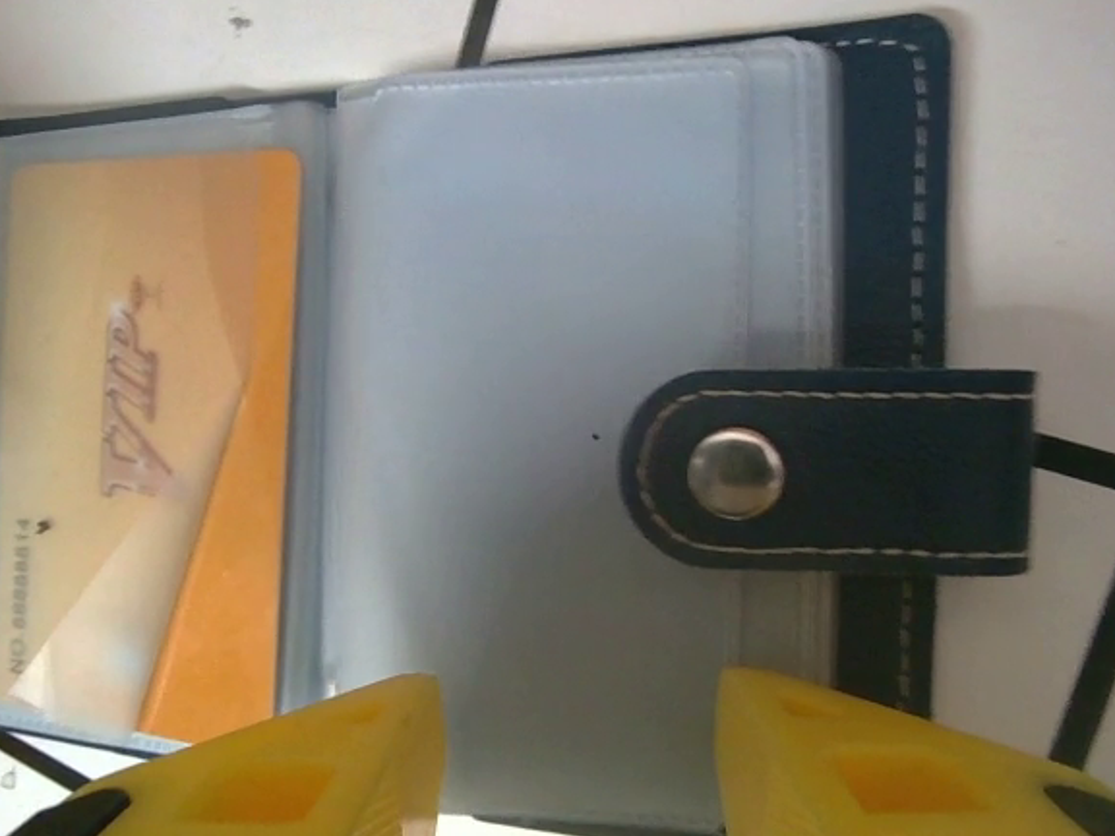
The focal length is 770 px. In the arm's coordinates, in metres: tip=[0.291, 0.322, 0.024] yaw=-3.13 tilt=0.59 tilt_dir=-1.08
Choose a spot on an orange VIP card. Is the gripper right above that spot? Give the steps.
Orange VIP card: at (140, 324)
Where the gripper would land: (589, 701)
Gap right in the picture: about -0.067 m
Gap up in the picture: about 0.054 m
Picture right, in the arm's axes = (cos(yaw), sin(yaw)) = (cos(-3.13), sin(-3.13)) = (-1.000, -0.012)
Picture up, in the arm's axes = (-sin(yaw), cos(yaw)) = (0.012, -1.000)
Move = gap right * picture right + gap up * picture up = -0.067 * (-1.000, -0.012) + 0.054 * (0.012, -1.000) = (0.068, -0.053) m
Goal = tip + move = (0.291, 0.322) + (0.068, -0.053) = (0.359, 0.269) m
Distance to move = sqrt(0.068^2 + (-0.053)^2) = 0.086 m
Lined up (within 0.02 m)? 0.086 >= 0.02, so no
